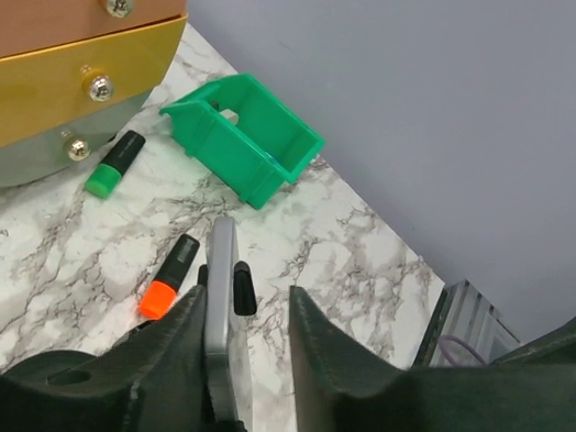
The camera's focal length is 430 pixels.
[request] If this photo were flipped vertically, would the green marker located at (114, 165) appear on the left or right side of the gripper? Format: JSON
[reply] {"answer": "left"}
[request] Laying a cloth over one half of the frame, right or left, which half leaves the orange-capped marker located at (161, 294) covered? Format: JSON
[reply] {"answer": "left"}
